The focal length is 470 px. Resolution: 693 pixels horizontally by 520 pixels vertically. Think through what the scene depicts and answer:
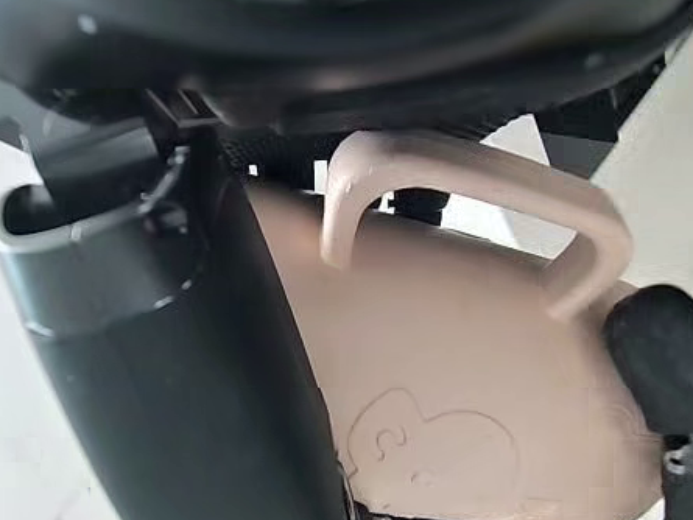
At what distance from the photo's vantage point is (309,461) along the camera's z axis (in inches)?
2.92

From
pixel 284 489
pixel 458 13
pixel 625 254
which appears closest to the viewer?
pixel 458 13

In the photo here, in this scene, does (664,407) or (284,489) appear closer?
(284,489)

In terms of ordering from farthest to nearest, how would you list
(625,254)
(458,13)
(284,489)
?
1. (625,254)
2. (284,489)
3. (458,13)

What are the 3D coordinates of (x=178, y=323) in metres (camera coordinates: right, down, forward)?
(-0.022, 0.008, 0.058)

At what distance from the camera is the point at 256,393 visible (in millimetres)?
65

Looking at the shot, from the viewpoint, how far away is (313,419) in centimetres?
7.5

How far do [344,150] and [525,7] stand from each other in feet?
0.121

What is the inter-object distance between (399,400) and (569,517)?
54 mm

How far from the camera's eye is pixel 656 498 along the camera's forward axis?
0.390 ft

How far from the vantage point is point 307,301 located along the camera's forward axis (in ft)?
0.294

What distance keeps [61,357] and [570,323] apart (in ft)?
0.330

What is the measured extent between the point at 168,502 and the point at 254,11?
0.065 meters

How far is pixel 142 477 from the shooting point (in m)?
0.064

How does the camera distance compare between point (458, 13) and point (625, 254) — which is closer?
point (458, 13)

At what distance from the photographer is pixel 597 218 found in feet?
0.312

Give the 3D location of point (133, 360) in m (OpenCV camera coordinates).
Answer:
(-0.028, 0.013, 0.058)

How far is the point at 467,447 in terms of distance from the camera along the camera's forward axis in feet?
0.339

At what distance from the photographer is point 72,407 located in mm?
60

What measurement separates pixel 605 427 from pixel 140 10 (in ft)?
0.399

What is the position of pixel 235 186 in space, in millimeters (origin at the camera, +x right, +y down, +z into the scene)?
(-16, -10, 66)

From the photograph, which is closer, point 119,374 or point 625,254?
point 119,374
